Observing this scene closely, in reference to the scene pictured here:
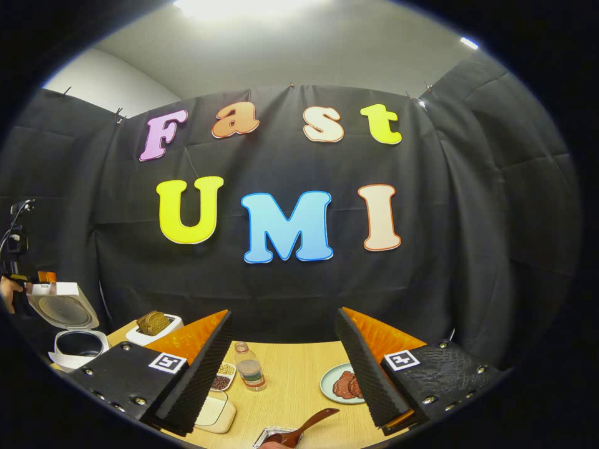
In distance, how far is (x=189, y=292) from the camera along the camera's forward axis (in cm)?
72.5

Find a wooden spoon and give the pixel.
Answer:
[294,436]

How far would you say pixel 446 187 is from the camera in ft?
2.58

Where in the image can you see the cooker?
[77,344]

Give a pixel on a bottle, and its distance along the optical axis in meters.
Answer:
[249, 368], 0.338 meters

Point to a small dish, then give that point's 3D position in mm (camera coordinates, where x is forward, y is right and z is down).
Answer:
(223, 376), at (390, -209, 503)

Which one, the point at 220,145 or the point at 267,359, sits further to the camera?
the point at 220,145

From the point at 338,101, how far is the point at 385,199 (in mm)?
660

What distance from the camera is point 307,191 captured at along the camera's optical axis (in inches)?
31.37

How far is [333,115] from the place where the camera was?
87.1 centimetres

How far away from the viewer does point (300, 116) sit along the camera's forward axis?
33.79 inches

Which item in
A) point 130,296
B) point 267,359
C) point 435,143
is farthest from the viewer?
point 435,143

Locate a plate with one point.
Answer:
(327, 385)

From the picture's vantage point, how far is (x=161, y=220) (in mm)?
740

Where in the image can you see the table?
(294, 390)

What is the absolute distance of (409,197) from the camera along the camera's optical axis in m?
0.80

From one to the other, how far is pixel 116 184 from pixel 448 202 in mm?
1632

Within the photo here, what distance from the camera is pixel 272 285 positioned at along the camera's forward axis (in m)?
0.75

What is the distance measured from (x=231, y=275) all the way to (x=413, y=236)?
78.4 centimetres

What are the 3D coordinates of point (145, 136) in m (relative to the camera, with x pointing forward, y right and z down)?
(0.736, -0.806, -0.547)

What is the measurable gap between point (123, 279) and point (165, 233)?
365 mm

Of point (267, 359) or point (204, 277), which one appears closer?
point (267, 359)

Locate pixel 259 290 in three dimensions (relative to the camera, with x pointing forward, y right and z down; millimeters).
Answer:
(741, -154, 293)
